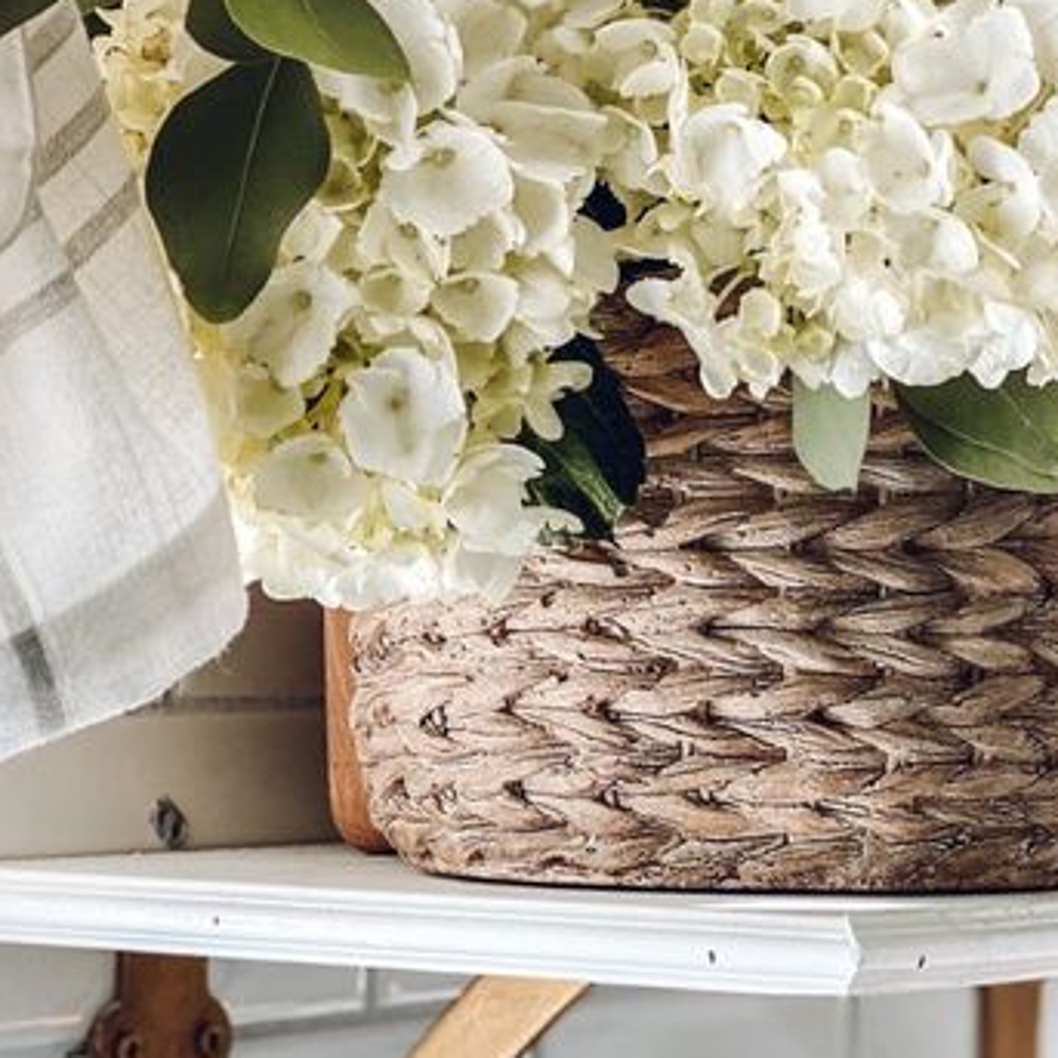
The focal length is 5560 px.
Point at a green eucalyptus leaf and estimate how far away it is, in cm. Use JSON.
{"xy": [235, 180], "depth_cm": 131.4}
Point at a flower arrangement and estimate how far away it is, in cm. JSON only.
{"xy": [788, 72], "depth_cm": 134.3}
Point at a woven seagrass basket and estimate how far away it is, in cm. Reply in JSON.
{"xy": [781, 677], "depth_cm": 139.5}
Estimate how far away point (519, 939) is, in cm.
138.4
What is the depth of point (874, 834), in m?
1.396
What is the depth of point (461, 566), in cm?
136.8
